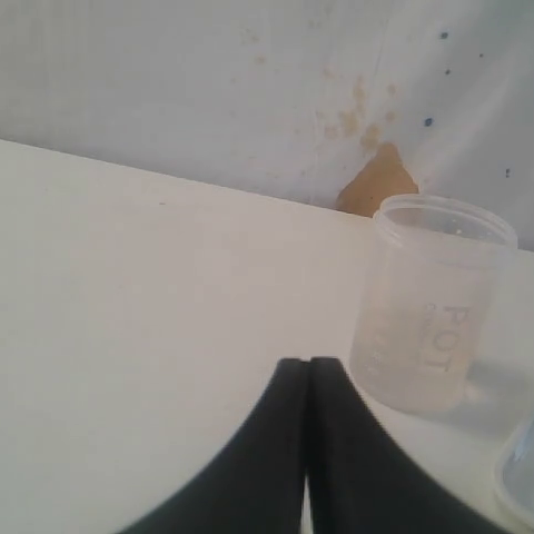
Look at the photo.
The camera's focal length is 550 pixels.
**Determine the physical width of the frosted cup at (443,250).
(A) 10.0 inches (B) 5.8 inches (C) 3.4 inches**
(C) 3.4 inches

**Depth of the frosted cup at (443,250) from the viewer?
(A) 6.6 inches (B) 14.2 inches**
(B) 14.2 inches

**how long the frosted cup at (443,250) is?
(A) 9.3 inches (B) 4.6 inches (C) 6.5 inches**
(C) 6.5 inches

